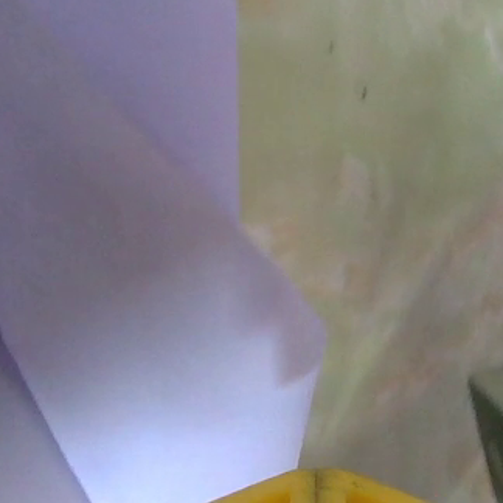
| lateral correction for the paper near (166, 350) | Left. |
